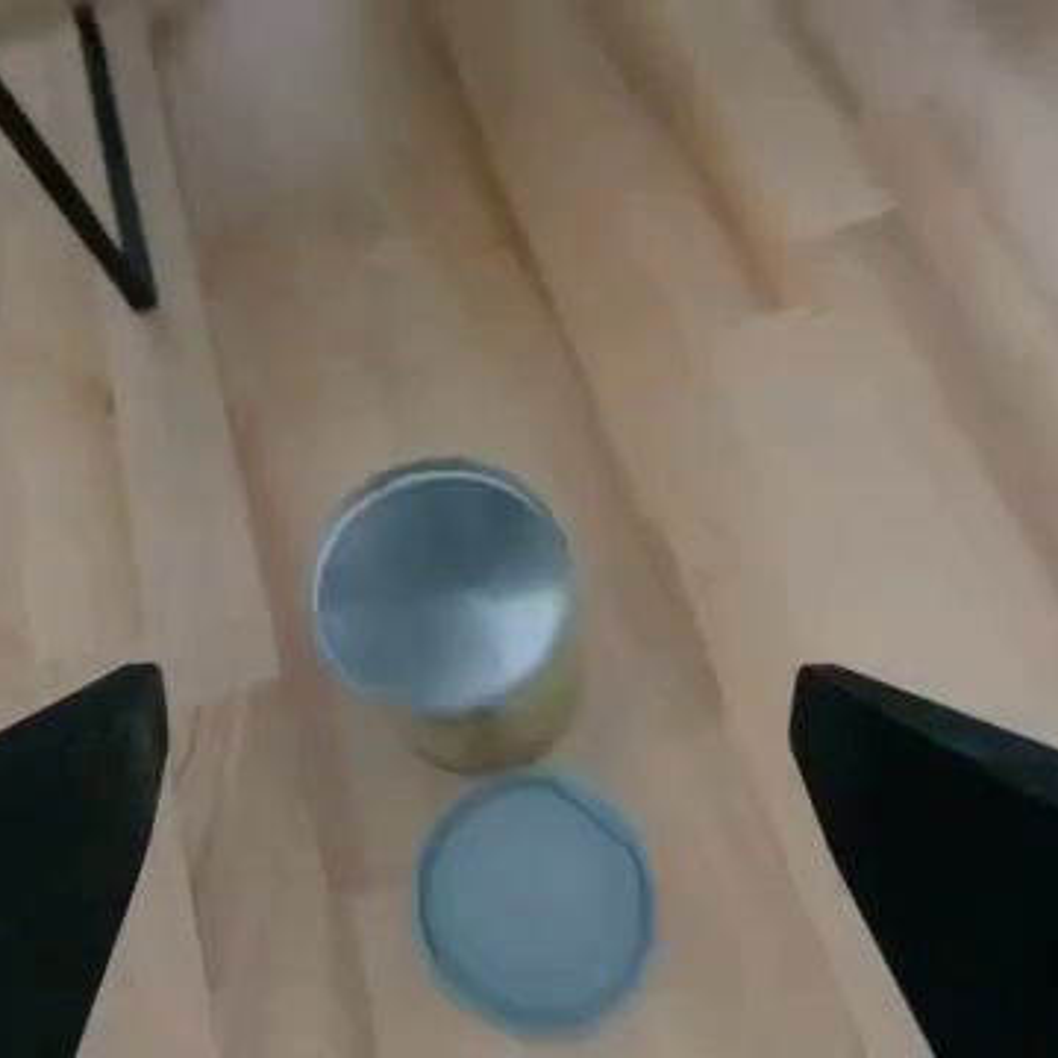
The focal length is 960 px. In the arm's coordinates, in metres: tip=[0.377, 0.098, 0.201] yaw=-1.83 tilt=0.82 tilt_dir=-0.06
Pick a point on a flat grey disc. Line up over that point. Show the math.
Flat grey disc: at (536, 877)
Where the gripper would land: (570, 857)
Error right in the picture ≈ -0.009 m
Error up in the picture ≈ -0.004 m
Picture right, in the arm's axes = (cos(yaw), sin(yaw)) = (cos(-1.83), sin(-1.83)) = (-0.256, -0.967)
Picture up, in the arm's axes = (-sin(yaw), cos(yaw)) = (0.967, -0.256)
Move = error right × picture right + error up × picture up = -0.009 × (-0.256, -0.967) + (-0.004) × (0.967, -0.256) = (-0.002, 0.010) m
Goal = tip + move = (0.377, 0.098) + (-0.002, 0.010) = (0.375, 0.108) m
Distance to move = √((-0.002)² + 0.010²) = 0.010 m
Lined up before the move (within 0.02 m)? 0.010 < 0.02, so yes
